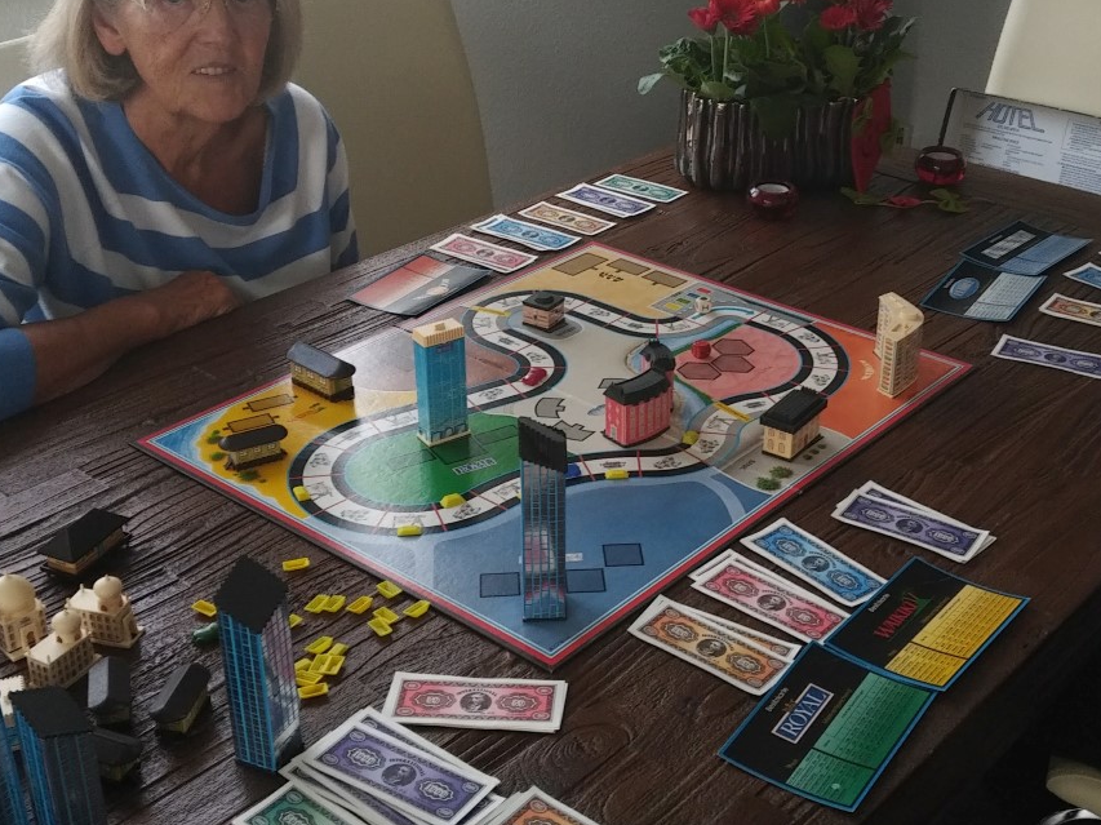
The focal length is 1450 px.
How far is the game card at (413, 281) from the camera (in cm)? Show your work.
Edge pixels: (351, 297), (493, 274)
Real size ~ 15.4 cm
Apparent size = sqrt((493 - 351)**2 + (297 - 274)**2) = 144 px
Distance = focal length * real size / apparent size = 1450 * 15.4 / 144 = 155.1 cm
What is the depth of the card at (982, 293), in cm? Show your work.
Edge pixels: (920, 302), (1045, 279)
Real size ~ 13.6 cm
Apparent size = sqrt((1045 - 920)**2 + (302 - 279)**2) = 127 px
Distance = focal length * real size / apparent size = 1450 * 13.6 / 127 = 155.3 cm
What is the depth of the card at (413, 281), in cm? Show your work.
Edge pixels: (351, 297), (493, 274)
Real size ~ 15.4 cm
Apparent size = sqrt((493 - 351)**2 + (297 - 274)**2) = 144 px
Distance = focal length * real size / apparent size = 1450 * 15.4 / 144 = 155.1 cm
